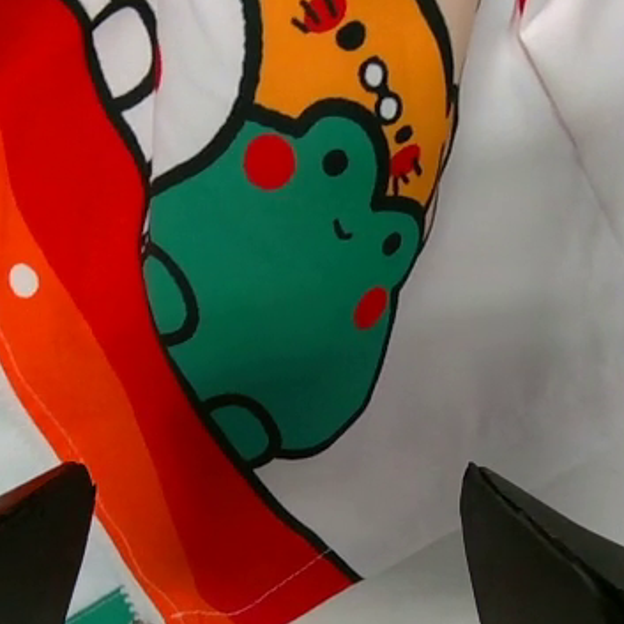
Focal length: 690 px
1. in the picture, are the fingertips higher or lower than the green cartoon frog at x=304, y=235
Lower.
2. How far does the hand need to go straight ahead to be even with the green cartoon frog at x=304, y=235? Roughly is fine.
5cm.
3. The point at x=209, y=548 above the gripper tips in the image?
No.
